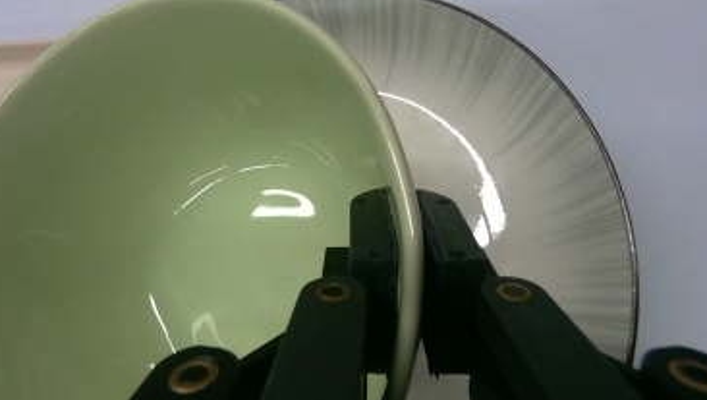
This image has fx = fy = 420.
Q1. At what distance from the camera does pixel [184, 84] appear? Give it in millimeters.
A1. That's 138 millimeters.

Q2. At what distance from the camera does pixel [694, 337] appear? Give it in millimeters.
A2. That's 109 millimeters.

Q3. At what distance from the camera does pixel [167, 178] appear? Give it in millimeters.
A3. That's 170 millimeters.

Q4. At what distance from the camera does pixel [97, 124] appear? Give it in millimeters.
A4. That's 142 millimeters.

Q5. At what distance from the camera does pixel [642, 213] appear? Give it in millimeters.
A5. That's 121 millimeters.

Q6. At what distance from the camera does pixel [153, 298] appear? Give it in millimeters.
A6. That's 168 millimeters.

